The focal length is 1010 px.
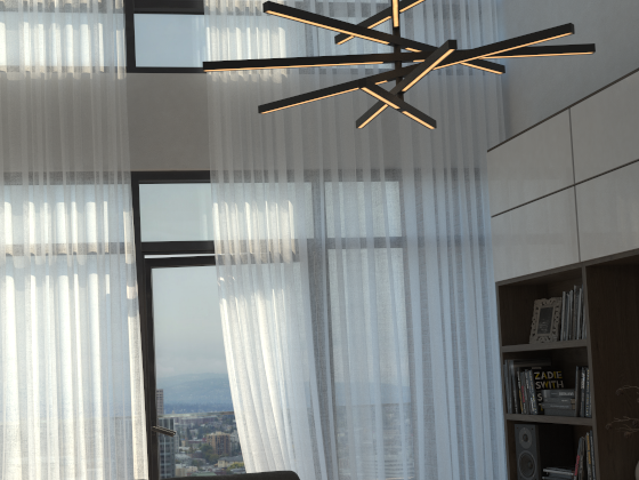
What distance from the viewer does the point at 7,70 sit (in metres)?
5.89

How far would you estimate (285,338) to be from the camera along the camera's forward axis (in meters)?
6.04

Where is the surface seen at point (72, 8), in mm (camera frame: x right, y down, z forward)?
(-1484, -1388, 6067)

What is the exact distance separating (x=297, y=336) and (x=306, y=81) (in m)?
1.57

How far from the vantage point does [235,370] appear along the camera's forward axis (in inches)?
234

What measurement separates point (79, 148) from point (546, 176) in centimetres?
265

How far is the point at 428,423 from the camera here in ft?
20.9

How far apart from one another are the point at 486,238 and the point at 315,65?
357cm

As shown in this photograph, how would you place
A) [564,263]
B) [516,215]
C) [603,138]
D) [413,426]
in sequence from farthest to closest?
[413,426] → [516,215] → [564,263] → [603,138]

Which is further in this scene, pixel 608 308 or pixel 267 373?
pixel 267 373

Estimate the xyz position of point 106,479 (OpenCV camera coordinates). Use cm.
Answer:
(-123, 138, 570)

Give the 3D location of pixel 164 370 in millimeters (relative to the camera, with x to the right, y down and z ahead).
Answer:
(-981, 830, 6348)

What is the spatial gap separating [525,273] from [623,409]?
0.97 m

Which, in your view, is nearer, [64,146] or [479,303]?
[64,146]

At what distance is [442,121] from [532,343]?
1543 mm

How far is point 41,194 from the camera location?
5849mm

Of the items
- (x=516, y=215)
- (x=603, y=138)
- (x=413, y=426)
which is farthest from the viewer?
(x=413, y=426)

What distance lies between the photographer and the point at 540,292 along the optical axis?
6183 millimetres

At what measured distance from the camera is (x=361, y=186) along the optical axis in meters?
6.37

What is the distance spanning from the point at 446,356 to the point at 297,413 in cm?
102

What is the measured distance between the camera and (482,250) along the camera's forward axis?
6.62 meters

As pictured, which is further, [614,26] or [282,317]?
[282,317]

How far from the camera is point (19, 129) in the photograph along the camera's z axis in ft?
19.2
